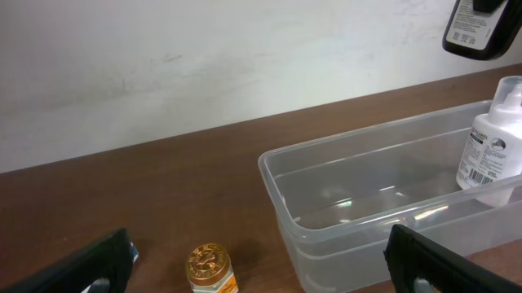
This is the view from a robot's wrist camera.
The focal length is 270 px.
### The white bottle seen at (492,155): which way does the container seen at (361,180) have to move to get there, right or left?
Right

### Would a robot that picked up the container seen at (361,180) and carried it to the jar seen at (210,277) need to move it farther from the camera or closer to the camera?
Closer

### Would a person carrying the jar seen at (210,277) over to the white bottle seen at (492,155) have to move it toward the right or the left side of the photo?
Right

### quick one: in the image, would the jar seen at (210,277) go down or up to get to the container seen at (361,180)?
Up

